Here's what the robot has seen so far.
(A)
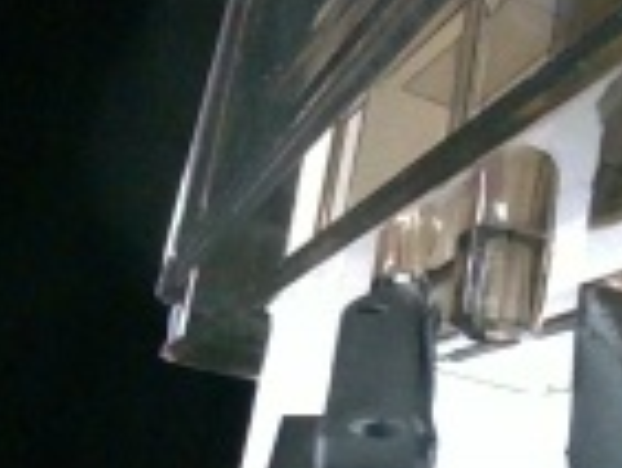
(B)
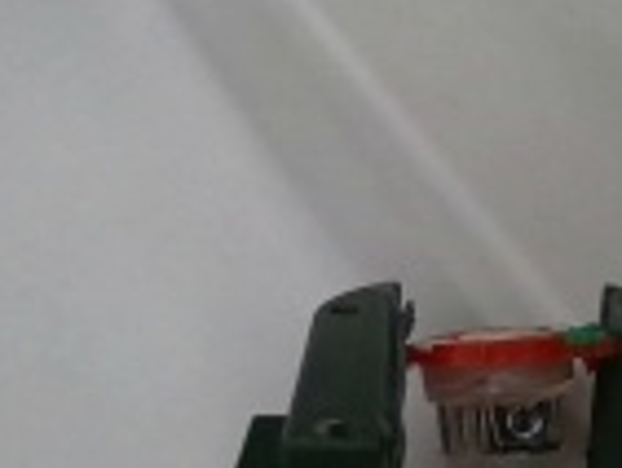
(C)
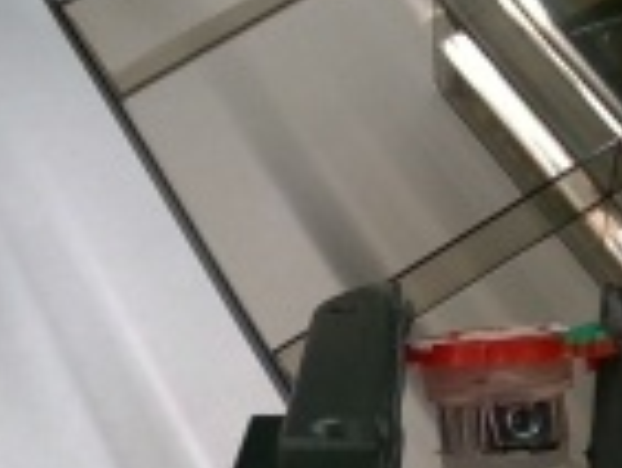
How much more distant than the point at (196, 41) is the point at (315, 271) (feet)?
0.2 ft
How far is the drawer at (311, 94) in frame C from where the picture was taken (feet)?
0.9 ft
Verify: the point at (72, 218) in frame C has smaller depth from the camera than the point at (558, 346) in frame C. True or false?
false
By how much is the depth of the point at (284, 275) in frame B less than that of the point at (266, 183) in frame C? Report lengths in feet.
0.4 ft
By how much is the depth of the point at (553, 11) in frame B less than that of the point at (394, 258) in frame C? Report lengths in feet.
0.3 ft
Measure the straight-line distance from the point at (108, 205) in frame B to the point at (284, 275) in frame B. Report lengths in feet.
0.1 ft
